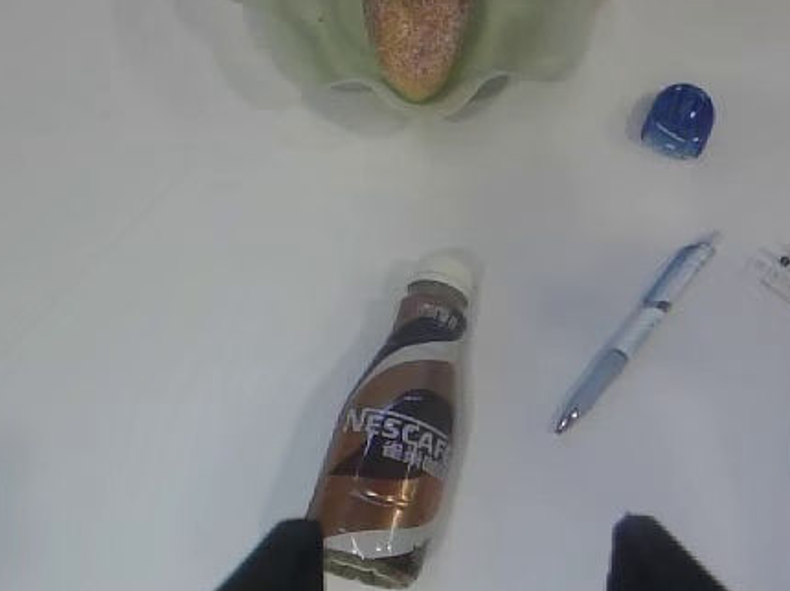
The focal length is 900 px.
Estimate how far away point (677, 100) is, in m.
0.518
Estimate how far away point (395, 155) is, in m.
0.517
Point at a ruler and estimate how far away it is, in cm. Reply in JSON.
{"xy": [789, 272], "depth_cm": 50.3}
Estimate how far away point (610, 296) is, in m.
0.496
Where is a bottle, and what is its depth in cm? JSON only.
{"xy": [388, 457], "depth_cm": 40.3}
